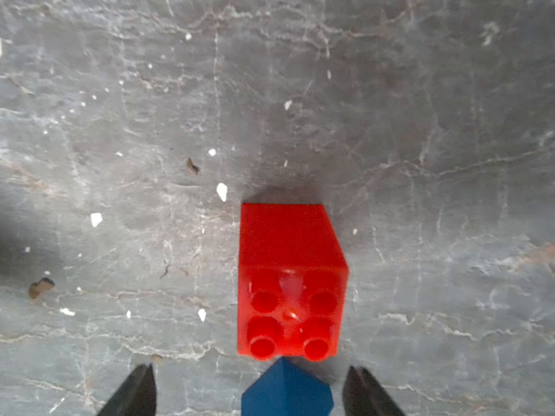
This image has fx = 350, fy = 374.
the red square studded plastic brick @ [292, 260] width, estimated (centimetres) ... 3.1
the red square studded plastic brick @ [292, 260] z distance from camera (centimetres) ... 10.2
